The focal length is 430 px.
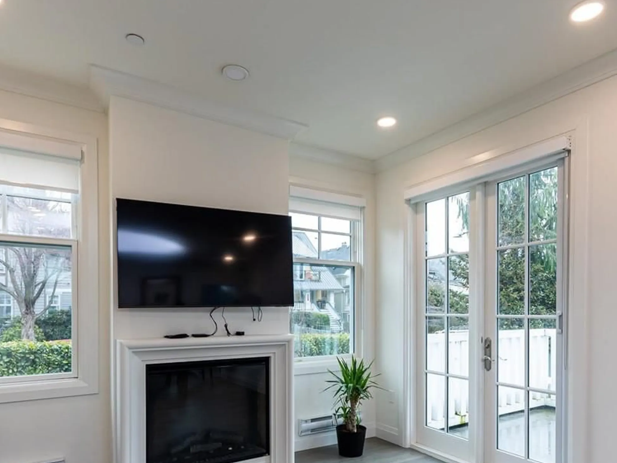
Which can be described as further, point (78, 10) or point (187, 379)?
point (187, 379)

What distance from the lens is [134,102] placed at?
316cm

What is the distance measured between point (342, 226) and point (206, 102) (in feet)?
5.68

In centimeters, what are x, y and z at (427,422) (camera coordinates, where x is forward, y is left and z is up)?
(362, -110, -178)

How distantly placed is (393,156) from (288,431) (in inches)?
106

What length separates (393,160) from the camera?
4289mm

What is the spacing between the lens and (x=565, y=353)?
2625 millimetres

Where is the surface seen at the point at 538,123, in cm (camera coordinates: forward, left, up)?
(303, -157, 69)

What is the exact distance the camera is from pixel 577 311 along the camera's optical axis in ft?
8.39

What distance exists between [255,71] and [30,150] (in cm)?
158

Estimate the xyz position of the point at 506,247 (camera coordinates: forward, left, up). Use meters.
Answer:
(3.17, -1.50, -0.15)

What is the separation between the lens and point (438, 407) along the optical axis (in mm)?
3551

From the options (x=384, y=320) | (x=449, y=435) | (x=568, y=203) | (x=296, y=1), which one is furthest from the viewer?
(x=384, y=320)

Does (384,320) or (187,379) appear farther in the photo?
(384,320)

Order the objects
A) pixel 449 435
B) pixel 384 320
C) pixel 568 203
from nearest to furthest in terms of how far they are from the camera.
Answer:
pixel 568 203
pixel 449 435
pixel 384 320

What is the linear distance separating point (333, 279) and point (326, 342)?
2.03 ft

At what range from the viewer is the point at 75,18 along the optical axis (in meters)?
2.49

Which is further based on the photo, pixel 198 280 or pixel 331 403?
pixel 331 403

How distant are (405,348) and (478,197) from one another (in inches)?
57.8

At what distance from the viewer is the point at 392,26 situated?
8.17 ft

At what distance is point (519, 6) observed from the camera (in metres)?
2.32

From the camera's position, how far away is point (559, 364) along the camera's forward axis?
2.66 metres

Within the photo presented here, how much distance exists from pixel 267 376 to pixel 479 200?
2180 mm
